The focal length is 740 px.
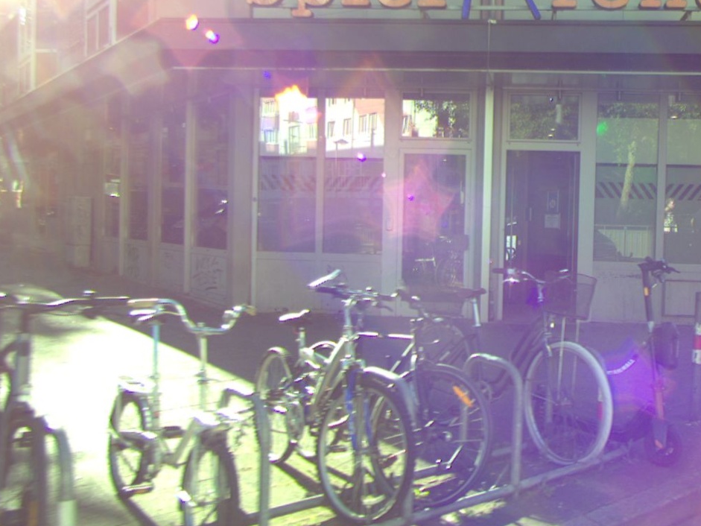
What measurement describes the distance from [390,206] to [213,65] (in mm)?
2758

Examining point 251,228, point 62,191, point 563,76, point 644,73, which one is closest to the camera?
point 644,73

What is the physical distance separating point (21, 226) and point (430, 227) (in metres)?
15.7

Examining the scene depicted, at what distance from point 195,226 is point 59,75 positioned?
406 centimetres

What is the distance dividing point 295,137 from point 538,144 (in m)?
3.24

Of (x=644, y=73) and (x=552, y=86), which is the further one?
(x=552, y=86)

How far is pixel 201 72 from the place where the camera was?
976 centimetres

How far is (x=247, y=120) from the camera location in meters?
10.1

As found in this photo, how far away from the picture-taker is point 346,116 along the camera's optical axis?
9893 millimetres

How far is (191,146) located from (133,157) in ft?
10.5

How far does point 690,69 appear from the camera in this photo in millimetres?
7940

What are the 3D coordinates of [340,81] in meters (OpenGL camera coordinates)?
(-0.11, 2.29, -9.72)

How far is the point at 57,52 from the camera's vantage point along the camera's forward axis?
1843 centimetres

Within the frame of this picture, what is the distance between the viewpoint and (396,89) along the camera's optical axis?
970cm

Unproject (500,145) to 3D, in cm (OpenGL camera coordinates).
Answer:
(196, 147, -939)

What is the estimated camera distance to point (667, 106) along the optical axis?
1015 centimetres

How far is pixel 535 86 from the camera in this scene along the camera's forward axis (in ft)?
30.5

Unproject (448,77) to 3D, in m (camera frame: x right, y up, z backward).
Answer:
(1.24, 2.26, -9.19)

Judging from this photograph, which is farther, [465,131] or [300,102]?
[300,102]

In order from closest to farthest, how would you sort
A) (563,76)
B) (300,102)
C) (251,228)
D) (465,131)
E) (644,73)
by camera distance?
(644,73) < (563,76) < (465,131) < (251,228) < (300,102)

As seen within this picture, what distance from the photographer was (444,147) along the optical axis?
379 inches

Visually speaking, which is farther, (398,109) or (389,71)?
(398,109)

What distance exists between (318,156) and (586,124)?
3557 millimetres
